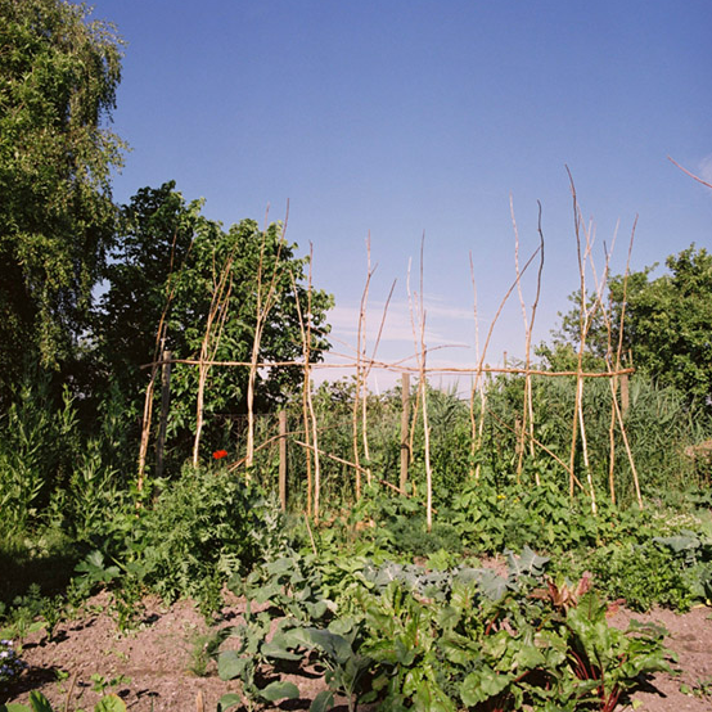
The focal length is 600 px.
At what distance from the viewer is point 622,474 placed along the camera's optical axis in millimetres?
6169

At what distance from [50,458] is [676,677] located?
528 centimetres

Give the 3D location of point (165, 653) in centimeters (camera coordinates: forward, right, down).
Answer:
(304, -95, 149)

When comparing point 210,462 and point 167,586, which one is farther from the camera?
point 210,462

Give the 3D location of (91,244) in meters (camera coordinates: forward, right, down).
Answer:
(9.23, -4.00, -1.69)

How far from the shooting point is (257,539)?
3.72 metres

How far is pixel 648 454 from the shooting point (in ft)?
22.0

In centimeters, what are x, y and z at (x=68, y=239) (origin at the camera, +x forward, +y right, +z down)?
(801, -378, -153)

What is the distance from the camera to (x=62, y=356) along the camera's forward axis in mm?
8407

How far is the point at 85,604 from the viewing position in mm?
3660

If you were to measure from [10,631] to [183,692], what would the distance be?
1.15 meters

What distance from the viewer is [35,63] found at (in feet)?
25.4

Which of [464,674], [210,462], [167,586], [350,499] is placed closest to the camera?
[464,674]

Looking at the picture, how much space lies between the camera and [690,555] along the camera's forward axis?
3789mm

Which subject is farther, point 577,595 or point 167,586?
point 167,586

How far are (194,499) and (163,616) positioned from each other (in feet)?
2.23

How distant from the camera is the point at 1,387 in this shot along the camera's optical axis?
8129mm

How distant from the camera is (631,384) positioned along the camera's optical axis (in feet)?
24.7

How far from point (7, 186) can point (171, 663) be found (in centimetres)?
584

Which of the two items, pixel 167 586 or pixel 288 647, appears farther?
pixel 167 586

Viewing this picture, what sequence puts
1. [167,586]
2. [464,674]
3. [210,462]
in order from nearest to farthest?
1. [464,674]
2. [167,586]
3. [210,462]

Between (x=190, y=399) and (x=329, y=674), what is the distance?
5553 millimetres

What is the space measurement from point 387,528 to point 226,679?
2437 mm
